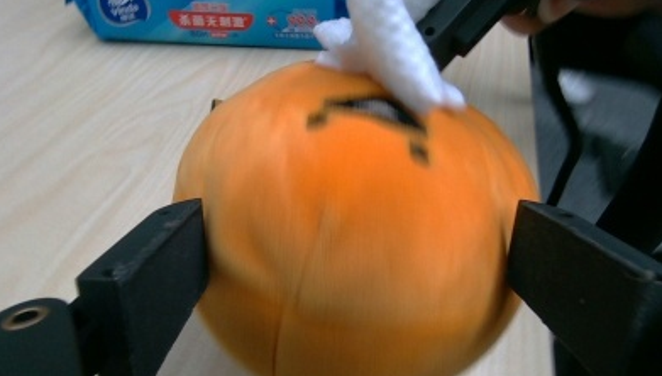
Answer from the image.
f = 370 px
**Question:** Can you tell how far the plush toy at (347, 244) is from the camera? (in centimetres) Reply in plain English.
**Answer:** 8.7 centimeters from the camera.

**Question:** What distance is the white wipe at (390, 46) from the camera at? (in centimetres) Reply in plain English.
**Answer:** About 9.7 centimeters from the camera.

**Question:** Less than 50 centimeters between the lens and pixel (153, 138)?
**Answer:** Yes

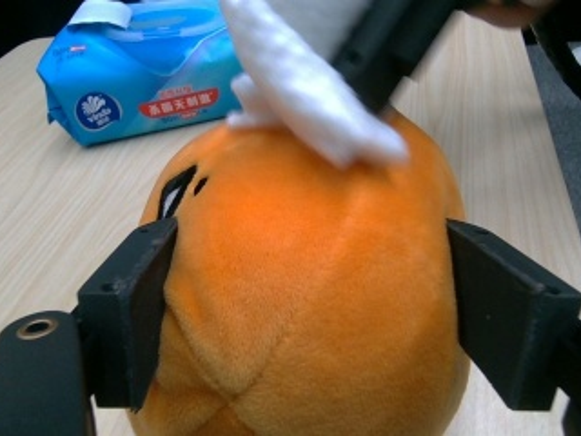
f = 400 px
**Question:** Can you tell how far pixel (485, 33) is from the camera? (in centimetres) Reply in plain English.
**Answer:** 33.7 centimeters from the camera.

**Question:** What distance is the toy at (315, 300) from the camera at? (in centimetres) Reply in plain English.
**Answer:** About 6.7 centimeters from the camera.

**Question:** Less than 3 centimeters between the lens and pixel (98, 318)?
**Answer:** No

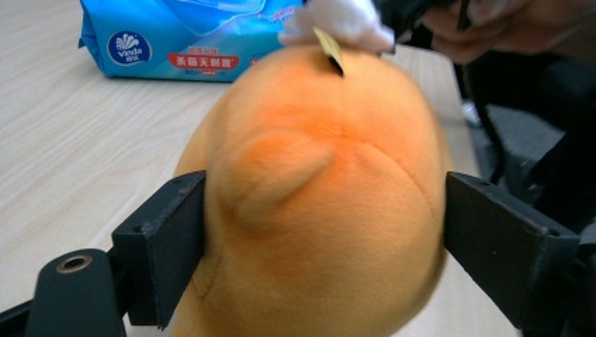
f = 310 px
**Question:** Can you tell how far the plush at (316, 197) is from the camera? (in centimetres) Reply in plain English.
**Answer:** 7.2 centimeters from the camera.

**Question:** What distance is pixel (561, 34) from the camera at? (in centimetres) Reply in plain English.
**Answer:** About 19.2 centimeters from the camera.

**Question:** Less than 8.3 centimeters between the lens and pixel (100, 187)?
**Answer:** No

